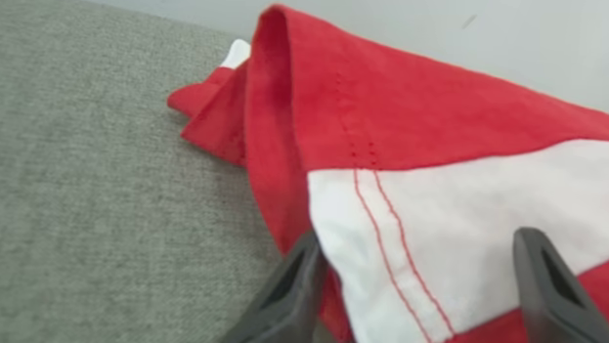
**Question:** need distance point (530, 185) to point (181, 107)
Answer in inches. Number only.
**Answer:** 4.3

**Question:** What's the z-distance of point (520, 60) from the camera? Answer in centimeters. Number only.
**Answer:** 43.4

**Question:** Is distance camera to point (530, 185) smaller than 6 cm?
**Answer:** No

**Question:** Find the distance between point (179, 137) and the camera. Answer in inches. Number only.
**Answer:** 6.3

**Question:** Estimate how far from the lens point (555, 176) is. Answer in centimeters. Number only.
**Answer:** 12.9

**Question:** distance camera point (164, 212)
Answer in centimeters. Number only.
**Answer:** 13.1

